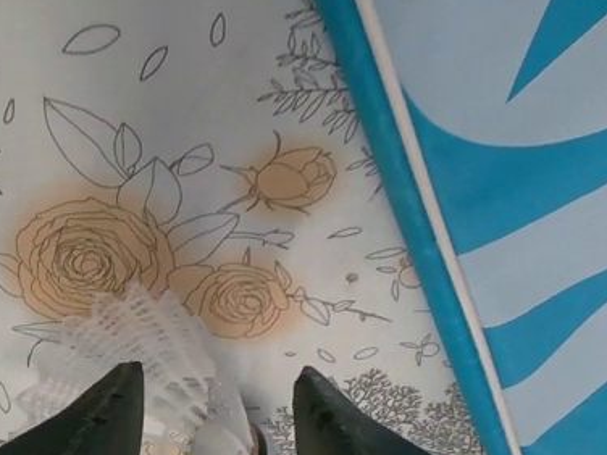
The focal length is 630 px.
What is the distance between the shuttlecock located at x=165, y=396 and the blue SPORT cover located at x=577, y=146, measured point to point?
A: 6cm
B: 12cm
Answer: B: 12cm
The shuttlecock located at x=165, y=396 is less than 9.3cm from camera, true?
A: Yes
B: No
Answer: B: No
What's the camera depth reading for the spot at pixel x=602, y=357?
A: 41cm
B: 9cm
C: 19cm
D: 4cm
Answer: C: 19cm
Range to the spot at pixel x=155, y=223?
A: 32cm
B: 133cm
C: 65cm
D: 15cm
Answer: D: 15cm
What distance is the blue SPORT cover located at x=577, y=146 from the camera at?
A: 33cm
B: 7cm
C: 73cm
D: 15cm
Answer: D: 15cm
